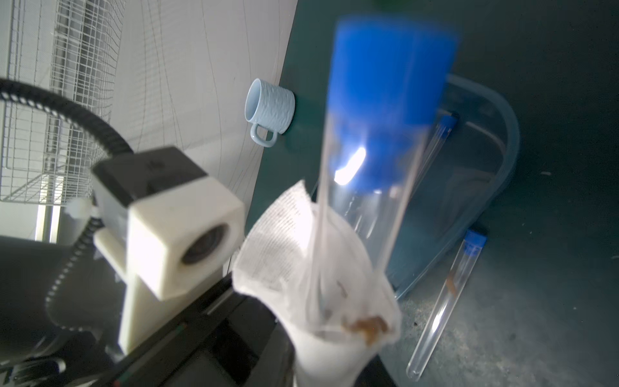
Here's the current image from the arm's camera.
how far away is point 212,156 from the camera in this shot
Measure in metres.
Maybe 0.572m.
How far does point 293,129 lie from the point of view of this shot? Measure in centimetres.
Close to 50.3cm.
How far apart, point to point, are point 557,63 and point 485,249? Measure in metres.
Estimated: 0.159m.
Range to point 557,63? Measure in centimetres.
Depth: 18.2cm.
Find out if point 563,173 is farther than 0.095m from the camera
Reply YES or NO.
YES
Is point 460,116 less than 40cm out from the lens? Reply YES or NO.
YES
